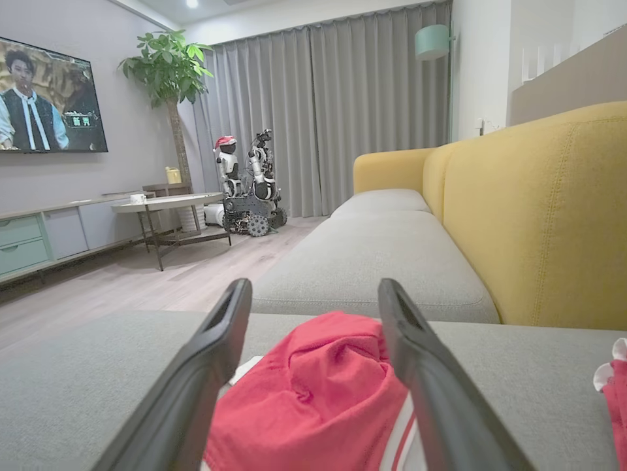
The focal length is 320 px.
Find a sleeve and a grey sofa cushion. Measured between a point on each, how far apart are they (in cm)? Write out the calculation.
Sleeve: at (59, 126), depth ≈ 224.8 cm
Grey sofa cushion: at (364, 249), depth ≈ 90.1 cm
Difference in the image plane ≈ 215.9 cm
Depth difference = 224.8 - 90.1 = 134.7 cm
Straight-line distance = √(difference in the image plane² + depth difference²) = √(215.9² + 134.7²) = 254.5 cm
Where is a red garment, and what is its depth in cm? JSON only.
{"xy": [305, 414], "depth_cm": 24.6}
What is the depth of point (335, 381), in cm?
24.3
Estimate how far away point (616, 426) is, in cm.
23.3
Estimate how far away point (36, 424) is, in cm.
32.8
